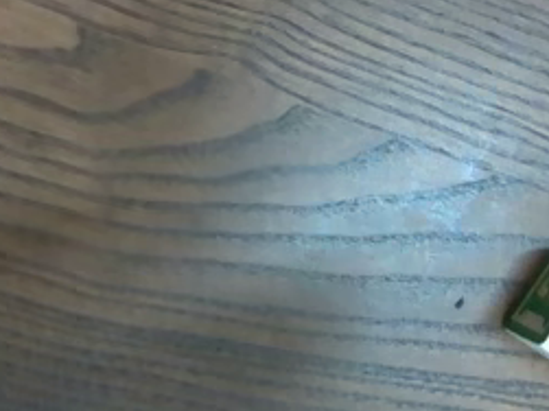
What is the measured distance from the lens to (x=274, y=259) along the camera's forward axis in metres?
0.216

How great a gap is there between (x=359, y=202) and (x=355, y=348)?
0.045m

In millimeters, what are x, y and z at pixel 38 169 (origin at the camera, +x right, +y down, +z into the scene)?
(-69, -10, 211)

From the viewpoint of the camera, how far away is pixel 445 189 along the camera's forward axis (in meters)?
0.220

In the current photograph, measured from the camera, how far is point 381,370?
8.60 inches

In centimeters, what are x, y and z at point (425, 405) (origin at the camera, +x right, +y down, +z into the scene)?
(4.8, 6.3, 21.9)

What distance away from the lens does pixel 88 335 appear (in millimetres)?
212

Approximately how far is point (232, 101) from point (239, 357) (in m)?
0.077

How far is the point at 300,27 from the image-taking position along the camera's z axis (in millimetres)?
216

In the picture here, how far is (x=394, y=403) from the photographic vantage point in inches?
8.61

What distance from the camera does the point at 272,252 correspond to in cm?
21.6

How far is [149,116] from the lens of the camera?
0.213m

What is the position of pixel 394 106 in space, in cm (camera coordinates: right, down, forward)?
(3.7, -3.0, 21.8)

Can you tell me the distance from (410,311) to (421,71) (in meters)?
0.074

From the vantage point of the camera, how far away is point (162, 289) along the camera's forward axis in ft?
0.700

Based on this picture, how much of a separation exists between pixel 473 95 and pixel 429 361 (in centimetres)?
8.4

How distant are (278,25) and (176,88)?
3.6 cm

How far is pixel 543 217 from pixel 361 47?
7.8cm
